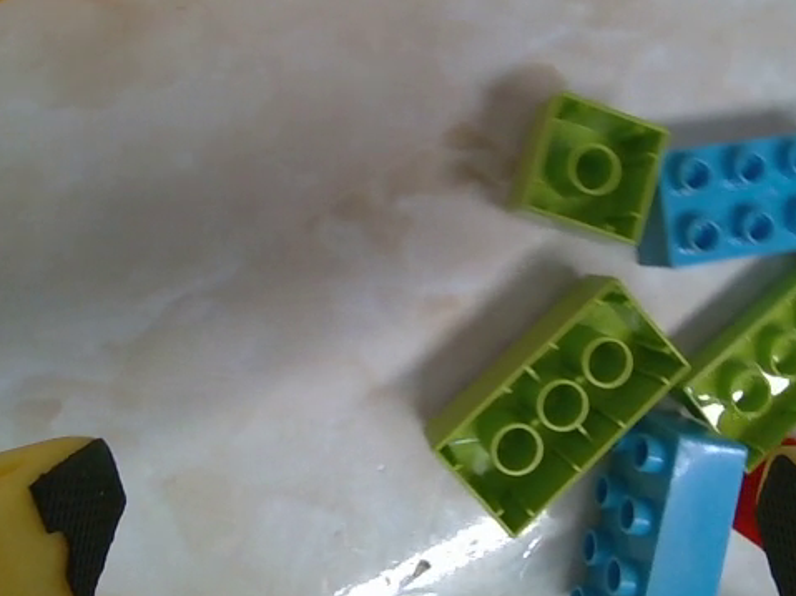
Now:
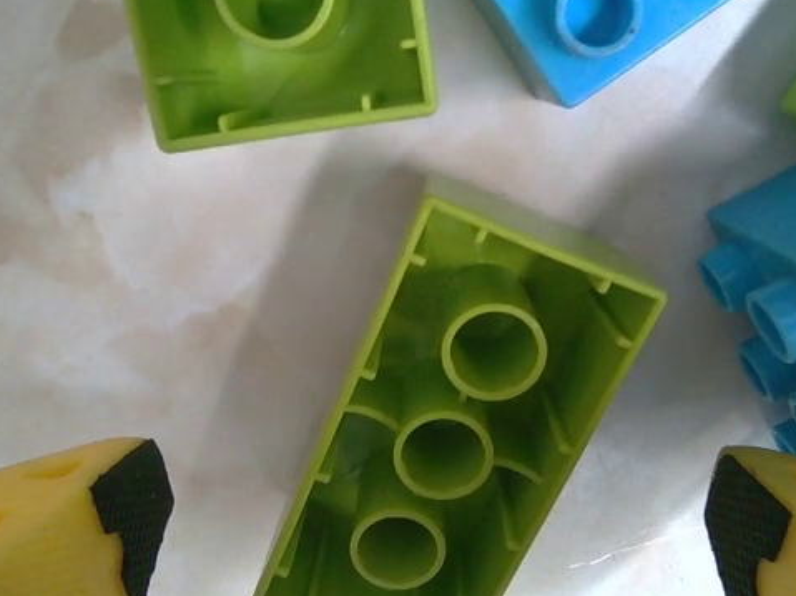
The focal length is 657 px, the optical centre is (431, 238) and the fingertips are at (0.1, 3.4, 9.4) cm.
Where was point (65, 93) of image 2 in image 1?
[431, 157]
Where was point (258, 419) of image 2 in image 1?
[435, 366]
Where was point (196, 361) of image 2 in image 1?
[421, 319]
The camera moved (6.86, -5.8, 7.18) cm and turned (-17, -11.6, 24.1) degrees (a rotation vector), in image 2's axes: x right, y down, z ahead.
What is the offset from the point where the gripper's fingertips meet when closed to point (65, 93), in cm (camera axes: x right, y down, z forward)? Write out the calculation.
Same point in image 1: (431, 157)
Lens distortion: small
With the camera's turn undone = (431, 157) rotated by (17, 11.6, -24.1) degrees = (488, -74)
Disparity in x = 488 − 65 = 423 px
Pixels from centre = 488 − 431 = 57 px
Depth = (focal length × move right − pixels from centre × move ahead) / disparity = (657 × 6.86 − 57 × 7.18) / 423 = (4507.02 − 409.26) / 423 = 4097.76 / 423 = 9.7 cm
Right of the camera = (x − centre x) × depth / focal length = (65 − 431) × 9.7 / 657 = -5.4 cm
Down from the camera = (y − centre y) × depth / focal length = (93 − 238) × 9.7 / 657 = -2.1 cm
From the fingertips = (right, down, depth) − fingertips = (-5.4, -2.1, 9.7) − (0.1, 3.4, 9.4) = (-5.5, -5.5, 0.3) cm
If I closed now, would that point be between the fingertips? no
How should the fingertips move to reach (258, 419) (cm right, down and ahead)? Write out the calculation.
Same point in image 1: (435, 366)
Lens distortion: small
With the camera's turn undone = (435, 366) rotated by (17, 11.6, -24.1) degrees = (578, 134)
Disparity in x = 578 − 258 = 320 px
Pixels from centre = 578 − 431 = 147 px
Depth = (focal length × move right − pixels from centre × move ahead) / disparity = (657 × 6.86 − 147 × 7.18) / 320 = (4507.02 − 1055.46) / 320 = 3451.56 / 320 = 10.8 cm
Right of the camera = (x − centre x) × depth / focal length = (258 − 431) × 10.8 / 657 = -2.8 cm
Down from the camera = (y − centre y) × depth / focal length = (419 − 238) × 10.8 / 657 = 3.0 cm
From the fingertips = (right, down, depth) − fingertips = (-2.8, 3.0, 10.8) − (0.1, 3.4, 9.4) = (-2.9, -0.4, 1.4) cm
If I closed now, would that point be between the fingertips? maybe
